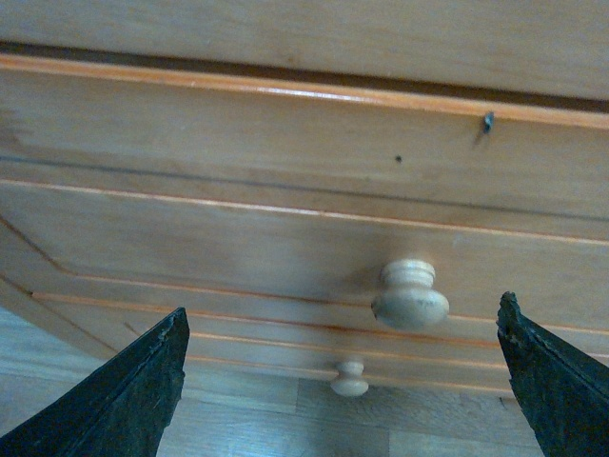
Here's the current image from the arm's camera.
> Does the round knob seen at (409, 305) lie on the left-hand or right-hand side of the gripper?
right
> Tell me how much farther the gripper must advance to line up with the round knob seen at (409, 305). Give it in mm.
13 mm
